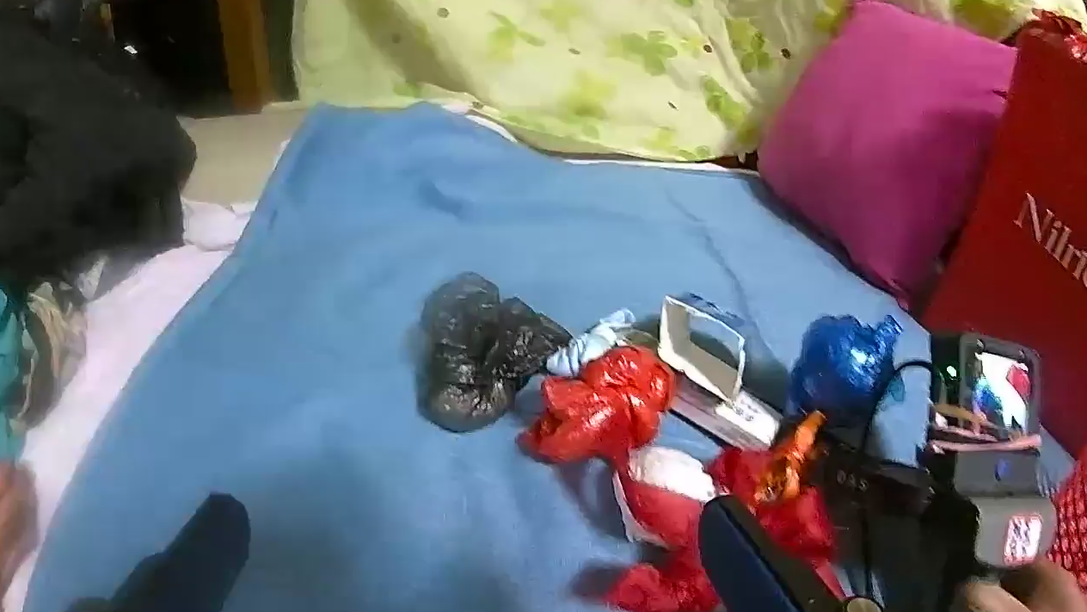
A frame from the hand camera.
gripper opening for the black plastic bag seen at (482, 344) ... 9.6 centimetres
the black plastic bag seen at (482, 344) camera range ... 33.4 centimetres
